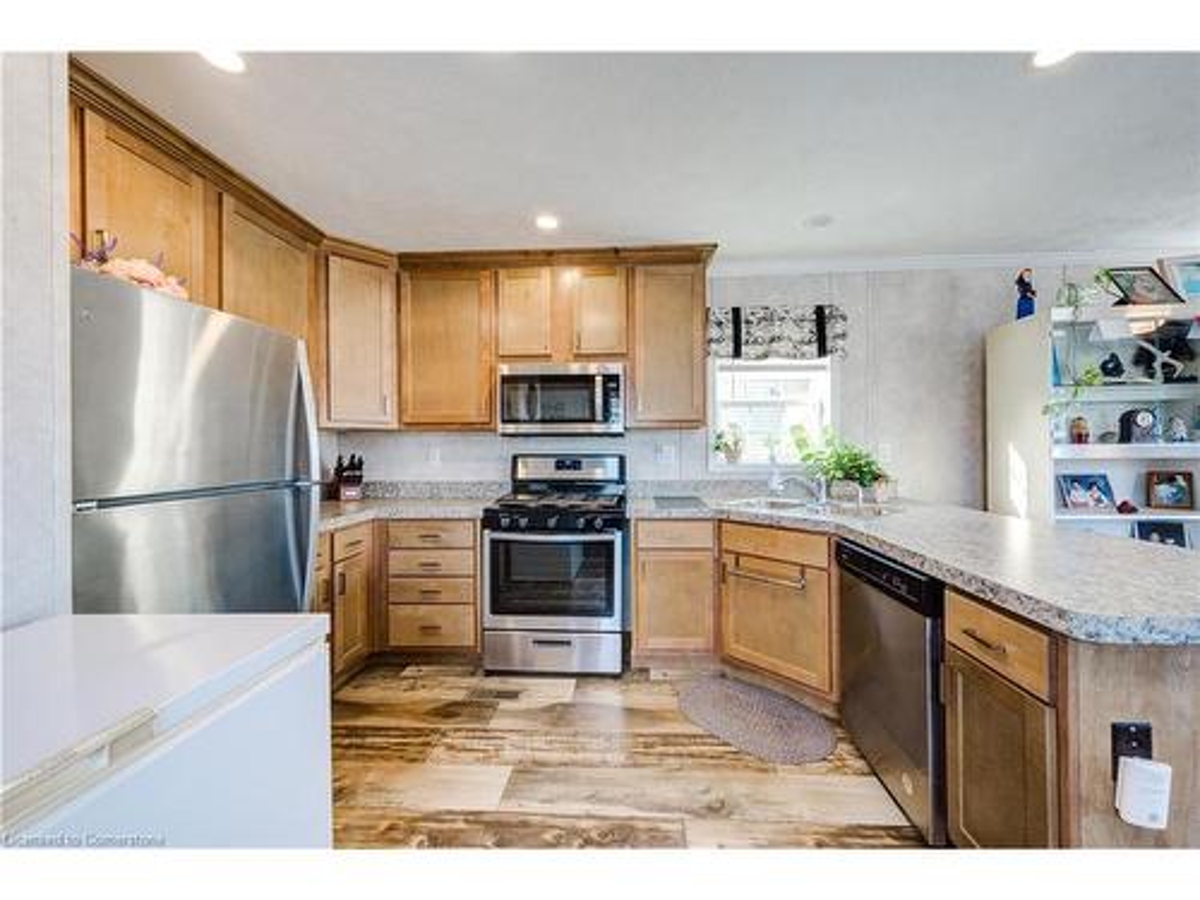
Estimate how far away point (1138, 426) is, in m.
2.797
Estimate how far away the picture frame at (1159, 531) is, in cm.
278.1
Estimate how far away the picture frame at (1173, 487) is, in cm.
286.5
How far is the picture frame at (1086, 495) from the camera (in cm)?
285.2
